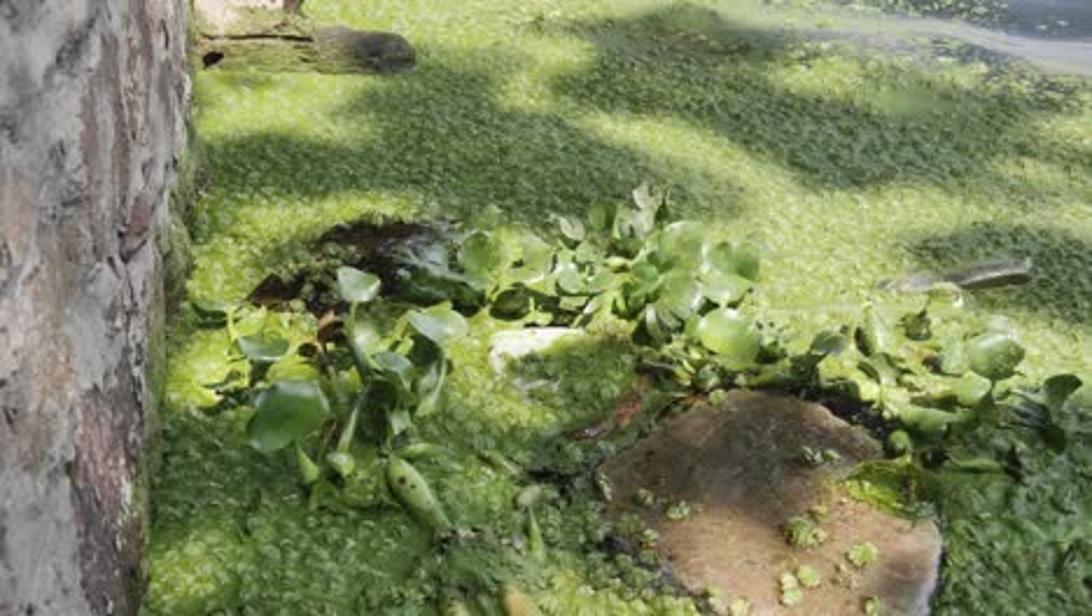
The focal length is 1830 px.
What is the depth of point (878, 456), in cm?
187.5
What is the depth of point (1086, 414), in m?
1.975
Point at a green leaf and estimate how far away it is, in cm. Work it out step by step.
Position in the image: (285, 414)
Edge pixels: (250, 439), (320, 390)
Span in pixels = √((320 − 250)² + (439 − 390)²) = 85 px
Actual span ≈ 8.2 cm
Distance = focal length × actual span / span in pixels = 1830 × 8.2 / 85 = 176.5 cm
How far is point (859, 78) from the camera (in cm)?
280.9
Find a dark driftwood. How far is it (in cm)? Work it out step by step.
Position in the image: (311, 52)
Edge pixels: (199, 52), (411, 52)
Span in pixels = 411 − 199 = 212 px
Actual span ≈ 30.3 cm
Distance = focal length × actual span / span in pixels = 1830 × 30.3 / 212 = 261.6 cm
